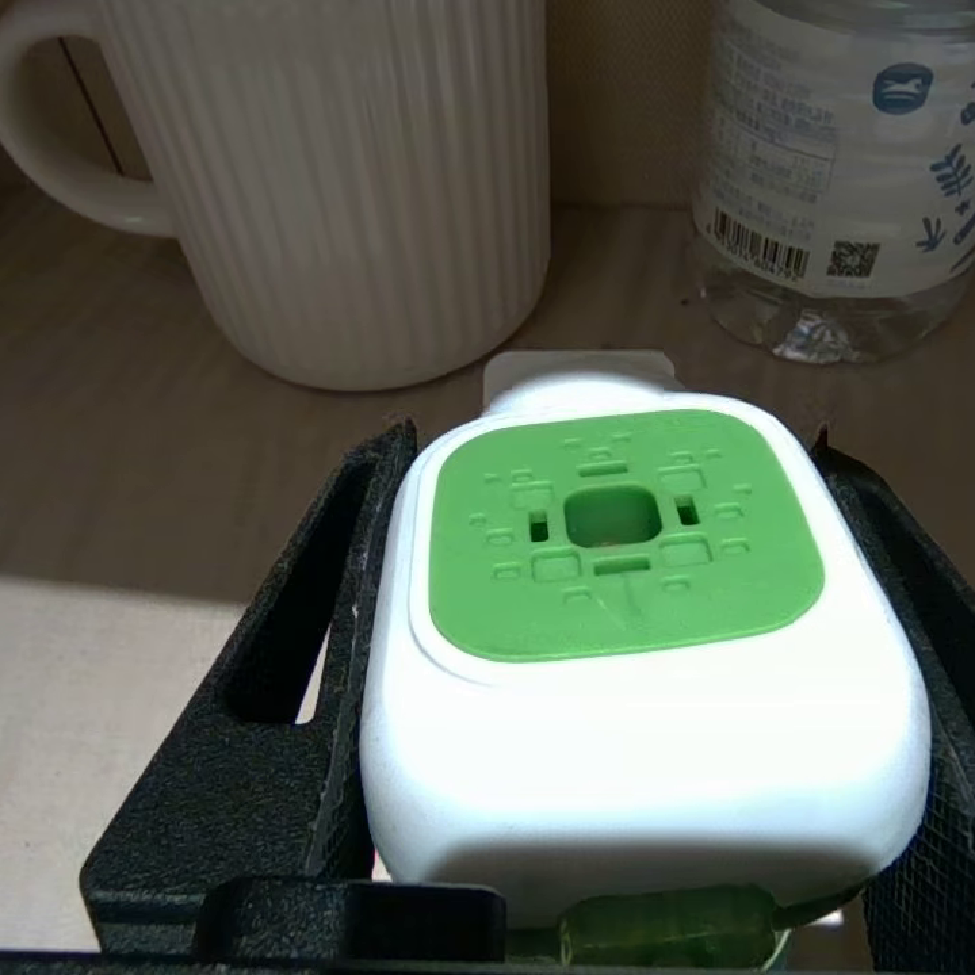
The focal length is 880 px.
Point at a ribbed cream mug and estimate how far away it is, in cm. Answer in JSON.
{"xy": [344, 178], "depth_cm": 17.1}
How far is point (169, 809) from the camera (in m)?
0.067
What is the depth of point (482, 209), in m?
0.190
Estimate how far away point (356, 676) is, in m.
0.079
